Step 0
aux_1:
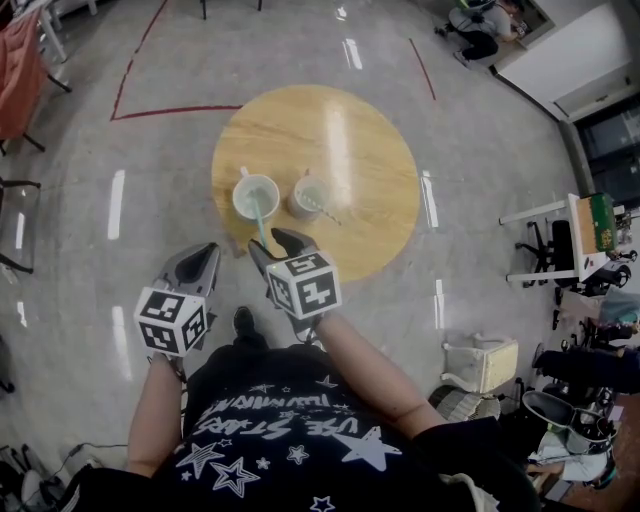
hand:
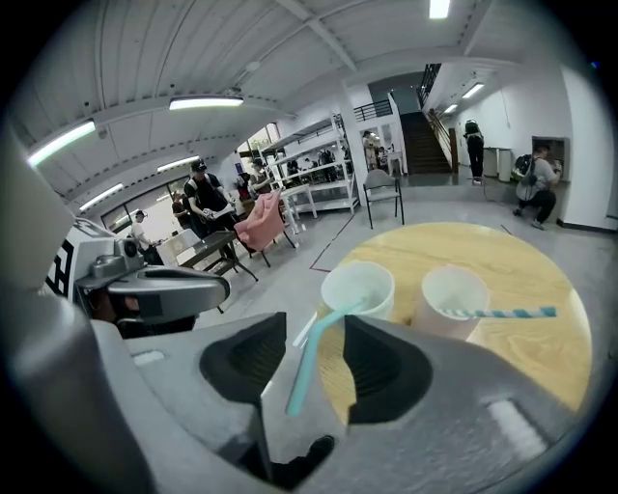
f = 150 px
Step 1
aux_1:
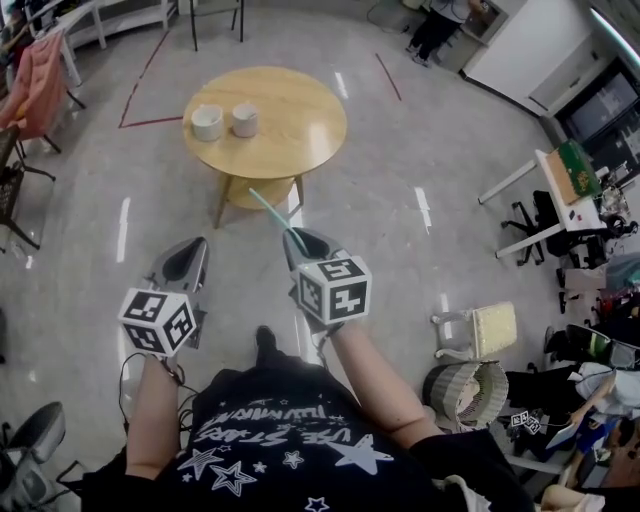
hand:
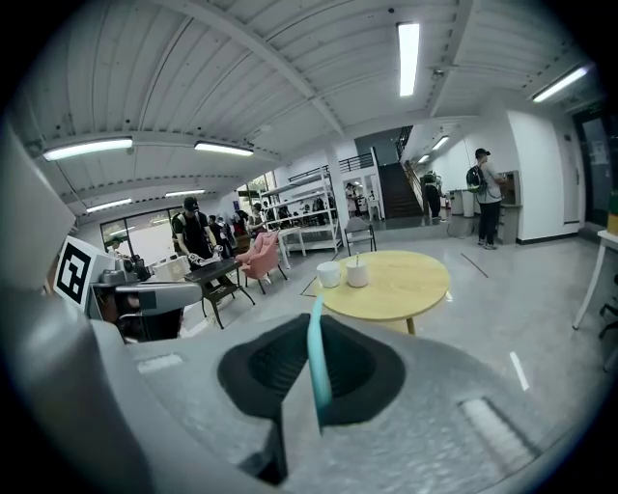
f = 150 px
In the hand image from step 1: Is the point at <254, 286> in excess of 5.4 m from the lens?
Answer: No.
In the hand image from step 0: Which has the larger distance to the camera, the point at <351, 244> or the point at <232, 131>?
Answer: The point at <232, 131>.
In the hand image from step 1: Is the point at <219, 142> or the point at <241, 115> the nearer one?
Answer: The point at <241, 115>.
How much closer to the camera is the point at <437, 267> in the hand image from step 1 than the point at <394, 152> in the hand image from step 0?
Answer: 3.27 m.
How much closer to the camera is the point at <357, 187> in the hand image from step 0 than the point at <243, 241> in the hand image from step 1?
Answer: 3.04 m.
